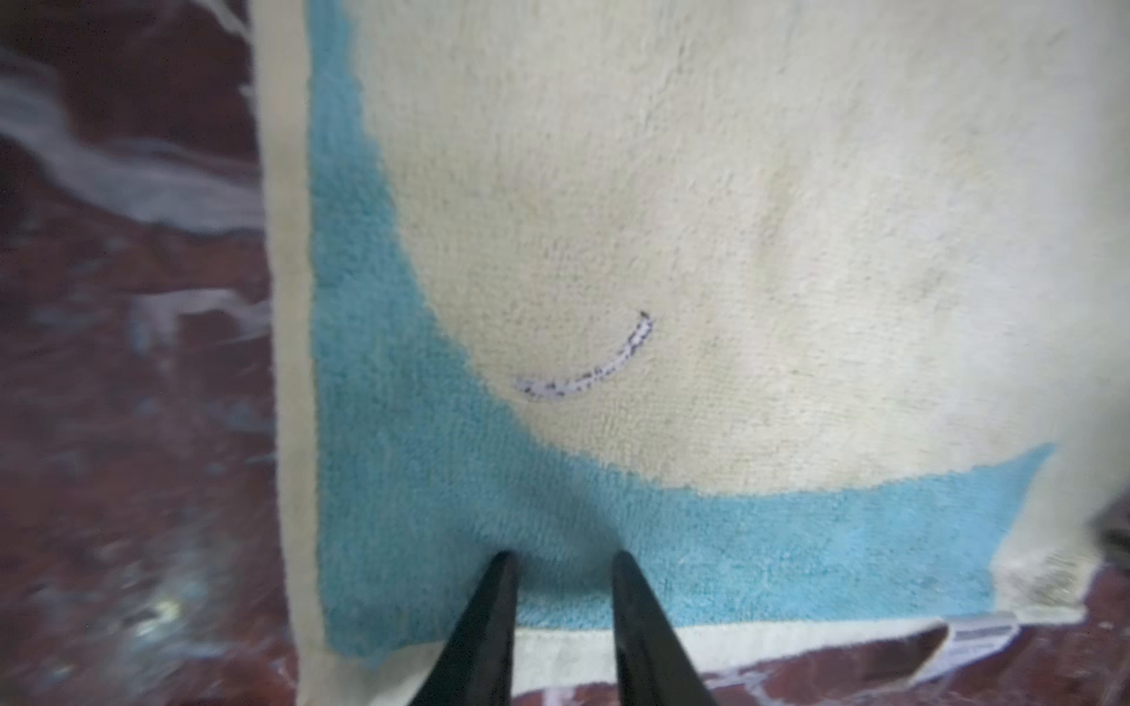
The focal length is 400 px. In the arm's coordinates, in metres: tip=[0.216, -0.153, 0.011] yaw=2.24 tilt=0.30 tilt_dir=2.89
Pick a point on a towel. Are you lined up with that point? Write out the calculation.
Towel: pixel (700, 270)
Where the gripper would land: (556, 569)
Offset right in the image ≈ 0.030 m
Offset up in the image ≈ 0.067 m
Image right, in the arm's axes = (cos(yaw), sin(yaw)) = (cos(2.24), sin(2.24)) = (-0.620, 0.784)
Image up, in the arm's axes = (-sin(yaw), cos(yaw)) = (-0.784, -0.620)
Move = offset right * image right + offset up * image up = 0.030 * (-0.620, 0.784) + 0.067 * (-0.784, -0.620) = (-0.071, -0.018) m
New position = tip + move = (0.216, -0.153) + (-0.071, -0.018) = (0.145, -0.171) m
Length of the move = sqrt((-0.071)^2 + (-0.018)^2) = 0.073 m
Lined up (within 0.02 m)? 0.073 >= 0.02, so no
